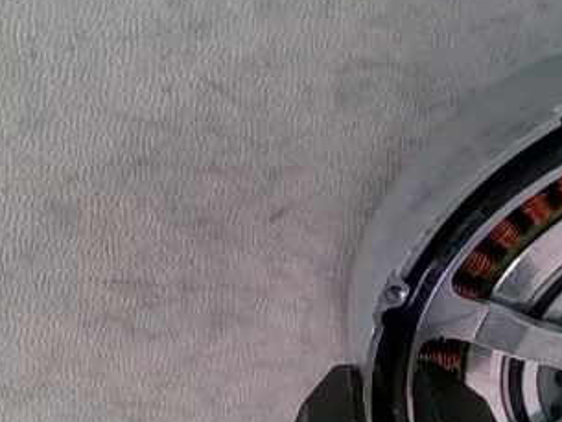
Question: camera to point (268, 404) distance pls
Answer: I'd estimate 5.4 in.

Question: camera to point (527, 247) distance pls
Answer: I'd estimate 3.7 in.

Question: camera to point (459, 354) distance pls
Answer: I'd estimate 4.0 in.

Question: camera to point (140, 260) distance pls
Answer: I'd estimate 4.8 in.

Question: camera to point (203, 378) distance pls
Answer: I'd estimate 5.2 in.

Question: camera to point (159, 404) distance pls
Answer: I'd estimate 5.2 in.

